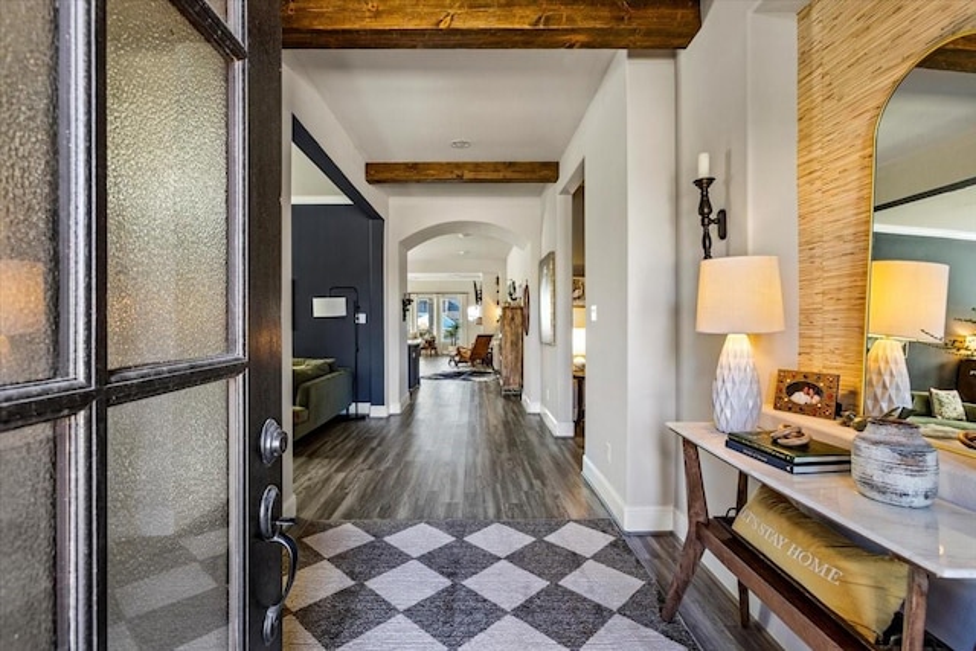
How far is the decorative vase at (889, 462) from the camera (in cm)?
107.4
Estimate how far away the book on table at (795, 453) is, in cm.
135.3
